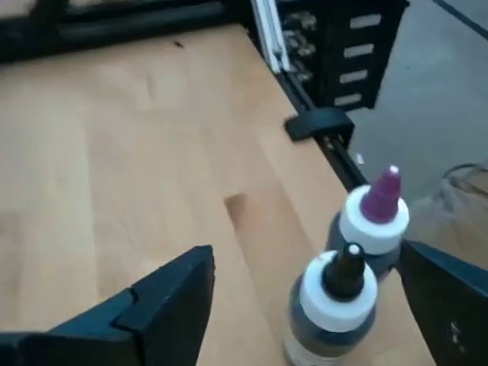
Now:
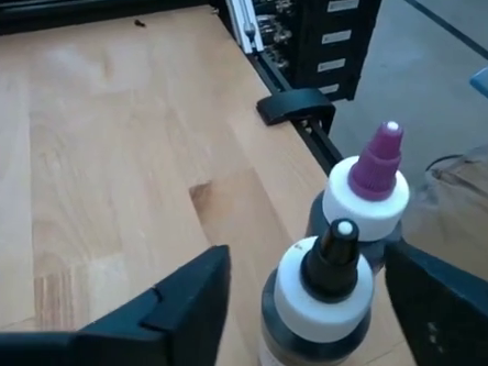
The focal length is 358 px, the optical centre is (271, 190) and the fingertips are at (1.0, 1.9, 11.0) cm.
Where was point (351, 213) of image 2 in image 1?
[362, 233]
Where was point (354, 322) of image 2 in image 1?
[362, 317]
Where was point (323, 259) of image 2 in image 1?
[338, 269]
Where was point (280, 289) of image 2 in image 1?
[305, 290]
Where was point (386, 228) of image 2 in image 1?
[390, 244]
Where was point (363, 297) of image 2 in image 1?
[369, 298]
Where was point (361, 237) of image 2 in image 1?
[369, 253]
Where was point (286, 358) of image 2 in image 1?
[309, 344]
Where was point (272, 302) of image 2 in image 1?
[297, 300]
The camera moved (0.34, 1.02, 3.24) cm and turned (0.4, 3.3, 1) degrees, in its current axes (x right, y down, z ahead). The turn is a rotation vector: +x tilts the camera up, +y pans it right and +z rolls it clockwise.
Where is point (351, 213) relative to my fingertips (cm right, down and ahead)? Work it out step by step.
Match in image 1: (362, 233)
Lens distortion: small
With the camera's turn undone = (362, 233) rotated by (-0.4, -3.3, -1) degrees = (341, 234)
Parallax in y = 234 - 213 = 21 px
Pixels from centre = 234 - 190 = 44 px
Depth = (focal length * move down - pixels from centre * move ahead) / parallax = (358 * 1.02 - 44 * 3.24) / 21 = (365.16 - 142.56) / 21 = 222.6 / 21 = 10.6 cm
Right of the camera = (x - centre x) * depth / focal length = (351 - 271) * 10.6 / 358 = 2.4 cm
Down from the camera = (y - centre y) * depth / focal length = (213 - 190) * 10.6 / 358 = 0.7 cm
Offset = (right, down, depth) - fingertips = (2.4, 0.7, 10.6) - (1.0, 1.9, 11.0) = (1.4, -1.2, -0.4) cm
If I closed now, would that point be between the fingertips? maybe
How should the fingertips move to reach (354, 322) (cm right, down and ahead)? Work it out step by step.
Match in image 1: (362, 317)
Lens distortion: small
With the camera's turn undone = (362, 317) rotated by (-0.4, -3.3, -1) degrees = (343, 317)
Parallax in x = 343 - 354 = -11 px
Pixels from centre = 343 - 271 = 72 px
Depth = (focal length * move right - pixels from centre * move ahead) / parallax = (358 * 0.34 - 72 * 3.24) / (-11) = (121.72 - 233.28) / (-11) = -111.56 / (-11) = 10.1 cm
Right of the camera = (x - centre x) * depth / focal length = (354 - 271) * 10.1 / 358 = 2.3 cm
Down from the camera = (y - centre y) * depth / focal length = (322 - 190) * 10.1 / 358 = 3.7 cm
Offset = (right, down, depth) - fingertips = (2.3, 3.7, 10.1) - (1.0, 1.9, 11.0) = (1.3, 1.8, -0.9) cm
If I closed now, would that point be between the fingertips? maybe
